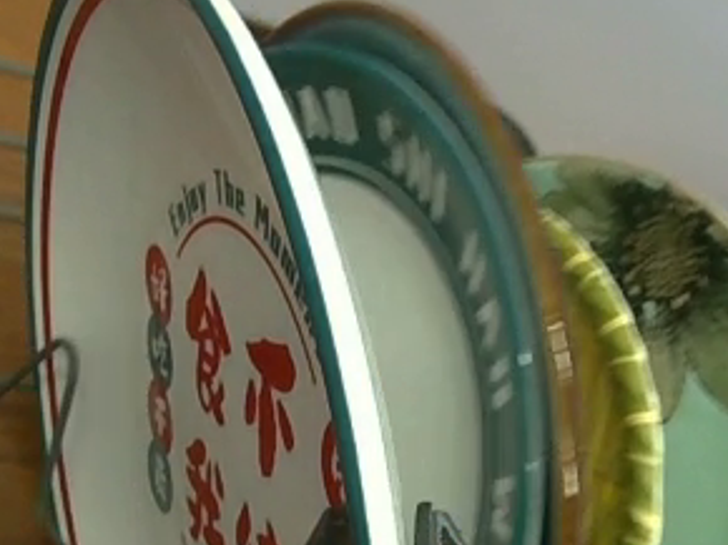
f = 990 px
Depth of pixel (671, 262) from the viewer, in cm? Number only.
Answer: 28.6
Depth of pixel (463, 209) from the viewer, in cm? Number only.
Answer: 17.9
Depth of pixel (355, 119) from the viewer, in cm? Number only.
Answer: 19.4
